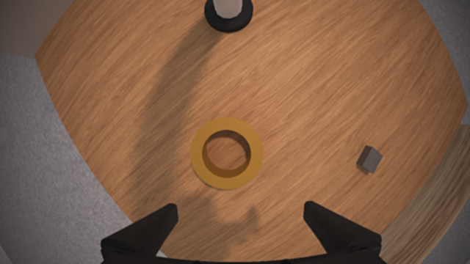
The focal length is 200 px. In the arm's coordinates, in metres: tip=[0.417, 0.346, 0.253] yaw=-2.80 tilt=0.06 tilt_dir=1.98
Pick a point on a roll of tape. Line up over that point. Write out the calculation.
Roll of tape: pixel (219, 174)
Going straight down, the gripper lands at: (239, 154)
Error right in the picture ≈ -0.032 m
Error up in the picture ≈ -0.026 m
Picture right, in the arm's axes = (cos(yaw), sin(yaw)) = (cos(-2.80), sin(-2.80)) = (-0.942, -0.335)
Picture up, in the arm's axes = (-sin(yaw), cos(yaw)) = (0.335, -0.942)
Move = error right × picture right + error up × picture up = -0.032 × (-0.942, -0.335) + (-0.026) × (0.335, -0.942) = (0.021, 0.035) m
New position = tip + move = (0.417, 0.346) + (0.021, 0.035) = (0.438, 0.381) m
Distance to move = √(0.021² + 0.035²) = 0.041 m
Already lined up (within 0.02 m)? 0.041 ≥ 0.02, so no
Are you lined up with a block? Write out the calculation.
Block: pixel (369, 159)
Going straight down, the gripper lands at: (239, 154)
Error right in the picture ≈ 0.254 m
Error up in the picture ≈ -0.016 m
Picture right, in the arm's axes = (cos(yaw), sin(yaw)) = (cos(-2.80), sin(-2.80)) = (-0.942, -0.335)
Picture up, in the arm's axes = (-sin(yaw), cos(yaw)) = (0.335, -0.942)
Move = error right × picture right + error up × picture up = 0.254 × (-0.942, -0.335) + (-0.016) × (0.335, -0.942) = (-0.245, -0.070) m
New position = tip + move = (0.417, 0.346) + (-0.245, -0.070) = (0.172, 0.276) m
Distance to move = √((-0.245)² + (-0.070)²) = 0.255 m
Lined up (within 0.02 m)? 0.255 ≥ 0.02, so no
